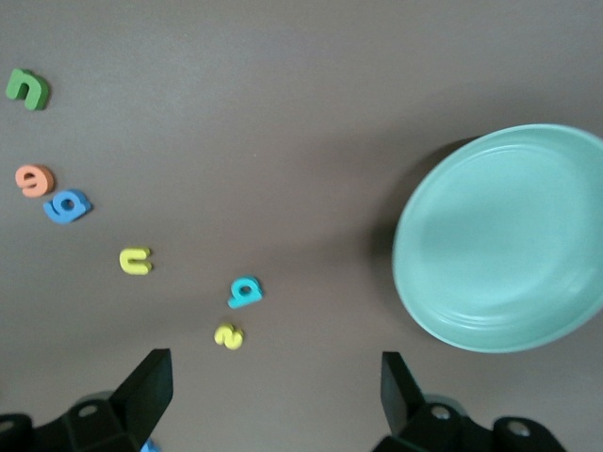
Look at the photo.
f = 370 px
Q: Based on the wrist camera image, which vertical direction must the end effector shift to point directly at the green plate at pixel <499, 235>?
Up

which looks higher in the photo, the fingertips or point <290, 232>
Point <290, 232>

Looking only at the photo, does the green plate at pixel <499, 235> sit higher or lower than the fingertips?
Higher

